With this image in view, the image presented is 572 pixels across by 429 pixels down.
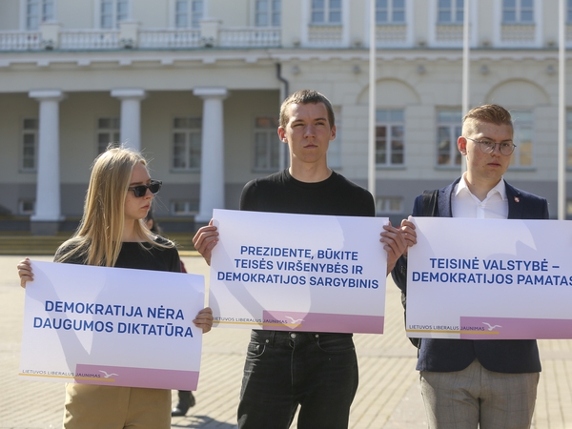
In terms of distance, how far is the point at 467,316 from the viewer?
393 centimetres

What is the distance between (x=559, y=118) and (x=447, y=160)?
4.83 m

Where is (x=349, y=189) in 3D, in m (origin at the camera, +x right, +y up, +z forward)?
(0.32, 0.13, 4.07)

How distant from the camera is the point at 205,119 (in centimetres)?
3270

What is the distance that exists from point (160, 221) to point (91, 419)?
29.0 metres

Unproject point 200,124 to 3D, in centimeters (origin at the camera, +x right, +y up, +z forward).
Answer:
(-383, 404, 3618)

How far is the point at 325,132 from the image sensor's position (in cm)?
393

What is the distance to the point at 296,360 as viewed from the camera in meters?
3.81

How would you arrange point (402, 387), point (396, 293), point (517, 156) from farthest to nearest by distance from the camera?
point (517, 156) → point (396, 293) → point (402, 387)

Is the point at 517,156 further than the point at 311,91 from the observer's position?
Yes

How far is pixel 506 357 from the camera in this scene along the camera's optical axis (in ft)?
12.2

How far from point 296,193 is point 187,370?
3.37 ft

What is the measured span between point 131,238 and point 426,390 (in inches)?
63.2

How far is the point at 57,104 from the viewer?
34291 millimetres

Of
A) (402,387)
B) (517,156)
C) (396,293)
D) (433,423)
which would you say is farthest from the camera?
(517,156)

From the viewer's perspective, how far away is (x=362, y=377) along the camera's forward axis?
8.93 m

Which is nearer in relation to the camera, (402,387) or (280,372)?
(280,372)

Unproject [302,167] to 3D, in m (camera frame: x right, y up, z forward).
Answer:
(0.08, 0.23, 3.99)

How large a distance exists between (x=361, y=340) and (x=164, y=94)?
2618cm

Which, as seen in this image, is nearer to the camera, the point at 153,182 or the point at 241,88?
the point at 153,182

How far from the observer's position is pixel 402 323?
1371 cm

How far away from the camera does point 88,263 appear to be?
3.95m

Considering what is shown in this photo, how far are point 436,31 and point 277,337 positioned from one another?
95.7 ft
